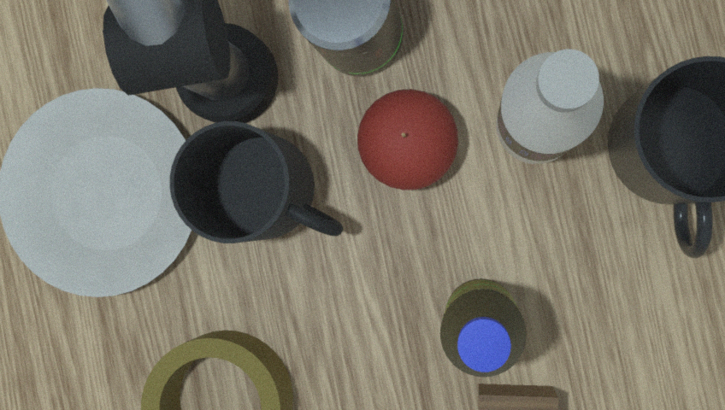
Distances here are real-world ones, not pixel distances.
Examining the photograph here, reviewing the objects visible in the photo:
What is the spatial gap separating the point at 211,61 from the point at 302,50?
17.7cm

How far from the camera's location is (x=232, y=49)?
2.114 ft

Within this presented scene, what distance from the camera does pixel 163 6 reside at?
526 millimetres

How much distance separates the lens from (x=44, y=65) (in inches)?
29.19

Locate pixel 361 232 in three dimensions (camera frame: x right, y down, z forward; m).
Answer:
(-0.001, 0.021, 0.710)

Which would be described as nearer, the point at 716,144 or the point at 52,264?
the point at 716,144

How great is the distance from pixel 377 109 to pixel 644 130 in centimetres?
19.9

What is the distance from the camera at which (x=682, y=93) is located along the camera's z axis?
0.679 metres

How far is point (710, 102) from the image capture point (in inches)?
26.66

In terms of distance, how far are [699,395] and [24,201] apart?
0.533m

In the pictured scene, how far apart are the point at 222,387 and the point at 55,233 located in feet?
0.586

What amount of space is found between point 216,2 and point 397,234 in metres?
0.228

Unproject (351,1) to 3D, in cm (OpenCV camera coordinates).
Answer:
(-0.7, -12.9, 59.0)

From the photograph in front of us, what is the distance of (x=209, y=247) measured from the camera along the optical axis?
0.724m

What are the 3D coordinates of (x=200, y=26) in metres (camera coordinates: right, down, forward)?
(-0.094, -0.104, 0.541)

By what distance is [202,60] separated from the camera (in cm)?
54.8

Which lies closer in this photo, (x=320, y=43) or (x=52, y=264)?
(x=320, y=43)

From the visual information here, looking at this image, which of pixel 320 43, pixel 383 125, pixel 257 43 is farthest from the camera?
pixel 257 43

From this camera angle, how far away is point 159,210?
0.724 metres

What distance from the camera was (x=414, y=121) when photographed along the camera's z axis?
0.640 meters

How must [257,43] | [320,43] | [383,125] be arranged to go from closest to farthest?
[320,43] < [383,125] < [257,43]

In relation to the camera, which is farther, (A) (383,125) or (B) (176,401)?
(B) (176,401)

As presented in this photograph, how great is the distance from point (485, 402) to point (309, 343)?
14.5 cm
